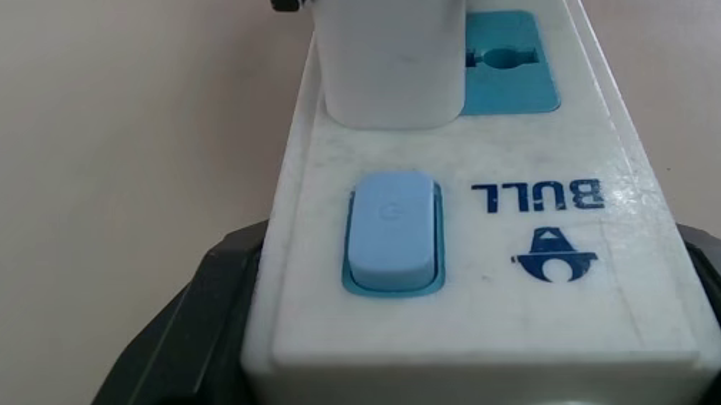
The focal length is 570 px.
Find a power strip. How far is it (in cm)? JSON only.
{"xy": [533, 348], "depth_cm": 6.5}
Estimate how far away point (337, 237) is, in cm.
7.6
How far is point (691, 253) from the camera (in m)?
0.081
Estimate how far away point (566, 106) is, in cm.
9.1
